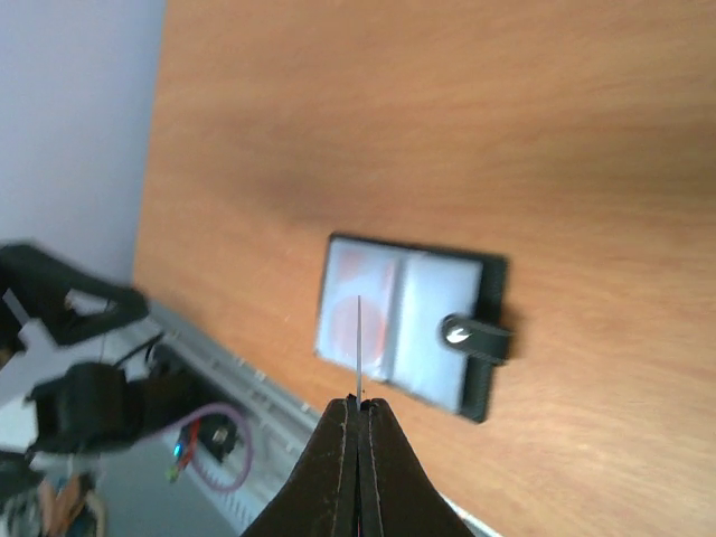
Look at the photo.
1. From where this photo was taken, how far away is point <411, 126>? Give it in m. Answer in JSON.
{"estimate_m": 0.315}
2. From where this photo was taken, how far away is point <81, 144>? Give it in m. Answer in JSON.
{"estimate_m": 0.641}
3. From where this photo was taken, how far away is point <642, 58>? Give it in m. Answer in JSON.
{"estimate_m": 0.218}
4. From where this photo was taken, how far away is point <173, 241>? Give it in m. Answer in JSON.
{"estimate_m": 0.573}
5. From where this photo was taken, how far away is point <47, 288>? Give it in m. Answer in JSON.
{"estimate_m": 0.240}
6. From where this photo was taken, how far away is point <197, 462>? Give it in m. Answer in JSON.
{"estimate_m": 0.489}
